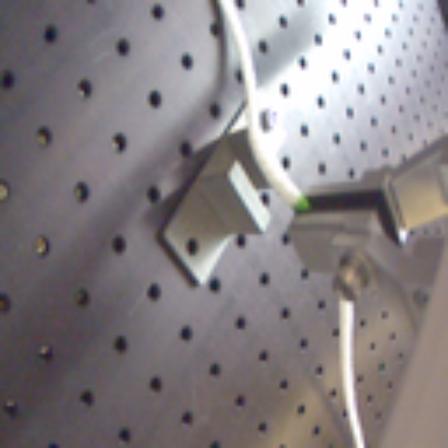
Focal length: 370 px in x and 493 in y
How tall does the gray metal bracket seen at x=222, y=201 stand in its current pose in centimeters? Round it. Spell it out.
three centimetres

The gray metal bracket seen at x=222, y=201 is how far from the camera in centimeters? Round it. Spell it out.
eighteen centimetres

